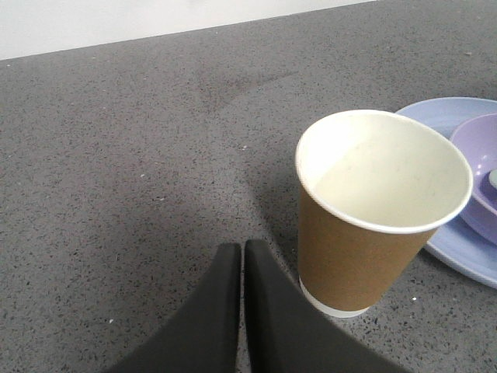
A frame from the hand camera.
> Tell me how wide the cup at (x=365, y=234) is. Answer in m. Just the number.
0.082
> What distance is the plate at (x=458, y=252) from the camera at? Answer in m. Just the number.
0.300
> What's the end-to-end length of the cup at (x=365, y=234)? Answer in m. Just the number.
0.118
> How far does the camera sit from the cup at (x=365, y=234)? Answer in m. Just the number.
0.181
